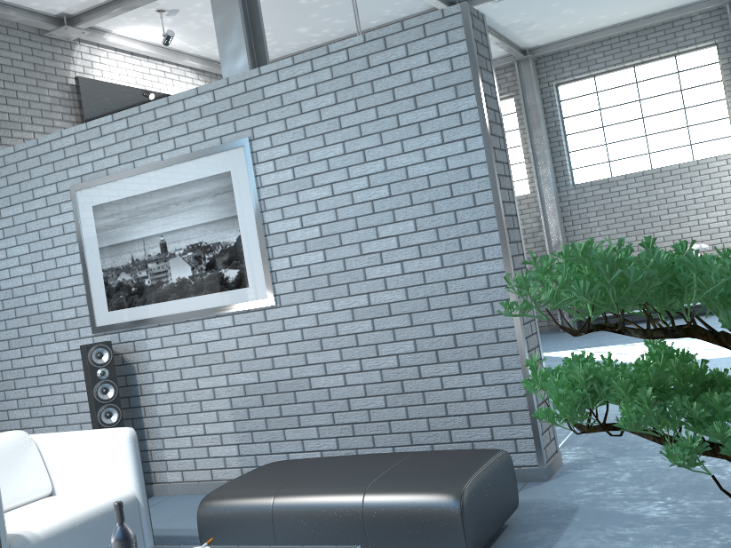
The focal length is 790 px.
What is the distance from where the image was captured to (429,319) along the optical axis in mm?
4249

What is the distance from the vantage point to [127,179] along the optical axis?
16.9 feet

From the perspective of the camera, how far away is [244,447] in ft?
16.0

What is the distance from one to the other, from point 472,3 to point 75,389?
18.6ft

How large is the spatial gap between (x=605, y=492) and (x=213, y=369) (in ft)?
8.08

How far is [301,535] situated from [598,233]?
858 centimetres

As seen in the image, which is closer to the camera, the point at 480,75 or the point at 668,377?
the point at 668,377

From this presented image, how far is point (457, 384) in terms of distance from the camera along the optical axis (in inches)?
165

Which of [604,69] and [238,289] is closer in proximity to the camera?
[238,289]

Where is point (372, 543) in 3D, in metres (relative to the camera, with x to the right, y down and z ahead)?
(0.03, 1.05, 3.12)

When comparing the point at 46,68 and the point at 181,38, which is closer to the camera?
the point at 46,68

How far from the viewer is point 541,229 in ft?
37.0

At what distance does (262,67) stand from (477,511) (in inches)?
112

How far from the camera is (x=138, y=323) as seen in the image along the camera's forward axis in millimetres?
5180

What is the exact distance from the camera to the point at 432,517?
2.99 m

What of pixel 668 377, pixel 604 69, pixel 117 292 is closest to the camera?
pixel 668 377

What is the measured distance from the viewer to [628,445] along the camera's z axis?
4.41 m

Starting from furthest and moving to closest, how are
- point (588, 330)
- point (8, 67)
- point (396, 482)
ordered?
point (8, 67)
point (396, 482)
point (588, 330)

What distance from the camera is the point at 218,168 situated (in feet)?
15.8

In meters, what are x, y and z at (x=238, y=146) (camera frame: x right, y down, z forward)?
(-0.76, -0.76, 4.72)

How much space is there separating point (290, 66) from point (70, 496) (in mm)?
2557

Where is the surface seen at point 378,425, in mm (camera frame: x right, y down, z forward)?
(76, 850, 4435)

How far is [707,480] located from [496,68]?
28.8 ft
